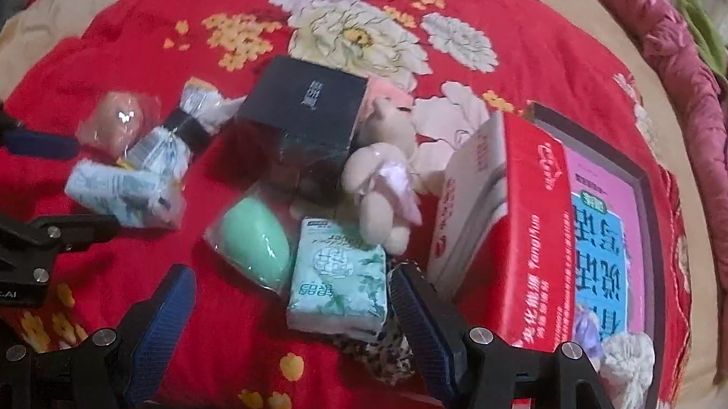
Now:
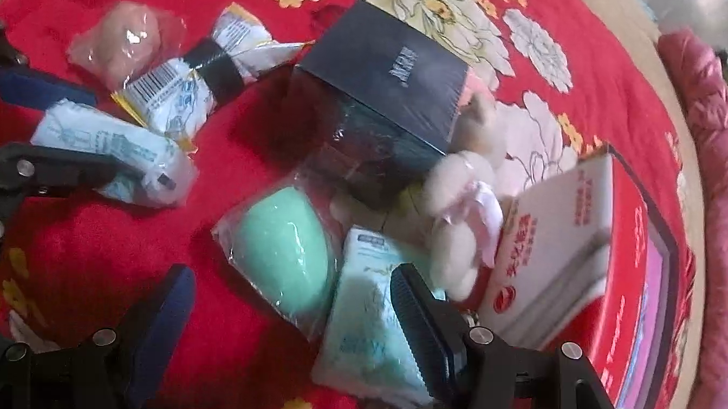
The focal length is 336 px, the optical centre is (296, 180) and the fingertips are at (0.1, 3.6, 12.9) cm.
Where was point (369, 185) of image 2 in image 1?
[311, 187]
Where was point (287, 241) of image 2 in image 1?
[255, 232]
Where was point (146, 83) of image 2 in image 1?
[140, 148]
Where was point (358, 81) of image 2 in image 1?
[282, 116]
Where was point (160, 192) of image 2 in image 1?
[160, 211]
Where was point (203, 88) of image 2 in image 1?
[181, 145]
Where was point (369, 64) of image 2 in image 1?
[287, 101]
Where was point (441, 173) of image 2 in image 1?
[353, 163]
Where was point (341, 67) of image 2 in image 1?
[268, 109]
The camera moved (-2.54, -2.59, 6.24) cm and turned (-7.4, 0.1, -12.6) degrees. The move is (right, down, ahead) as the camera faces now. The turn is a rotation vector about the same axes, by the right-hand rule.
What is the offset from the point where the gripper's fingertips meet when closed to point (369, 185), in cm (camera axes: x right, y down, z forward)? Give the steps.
In image 1: (311, 187)
Lens distortion: small
Corrected for the turn = (311, 187) rotated by (7.4, -0.1, 12.6) degrees = (313, 147)
Shift in x = 313 - 369 = -56 px
Pixels from centre = 313 - 296 = 17 px
Depth = (focal length * move right - pixels from centre * move ahead) / shift = (336 * (-2.54) - 17 * 6.24) / (-56) = (-853.44 - 106.08) / (-56) = -959.52 / (-56) = 17.1 cm
Right of the camera = (x - centre x) * depth / focal length = (369 - 296) * 17.1 / 336 = 3.7 cm
Down from the camera = (y - centre y) * depth / focal length = (185 - 180) * 17.1 / 336 = 0.3 cm
Offset = (right, down, depth) - fingertips = (3.7, 0.3, 17.1) - (0.1, 3.6, 12.9) = (3.6, -3.3, 4.2) cm
Between the fingers? no
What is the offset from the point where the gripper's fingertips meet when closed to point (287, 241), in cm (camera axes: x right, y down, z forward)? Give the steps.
In image 1: (255, 232)
Lens distortion: small
Corrected for the turn = (255, 232) rotated by (7.4, -0.1, 12.6) degrees = (249, 178)
Shift in y = 178 - 241 = -63 px
Pixels from centre = 178 - 180 = -2 px
Depth = (focal length * move down - pixels from centre * move ahead) / shift = (336 * (-2.59) - (-2) * 6.24) / (-63) = (-870.24 - (-12.48)) / (-63) = -857.76 / (-63) = 13.6 cm
Right of the camera = (x - centre x) * depth / focal length = (287 - 296) * 13.6 / 336 = -0.4 cm
Down from the camera = (y - centre y) * depth / focal length = (241 - 180) * 13.6 / 336 = 2.5 cm
Offset = (right, down, depth) - fingertips = (-0.4, 2.5, 13.6) - (0.1, 3.6, 12.9) = (-0.5, -1.1, 0.7) cm
Between the fingers? maybe
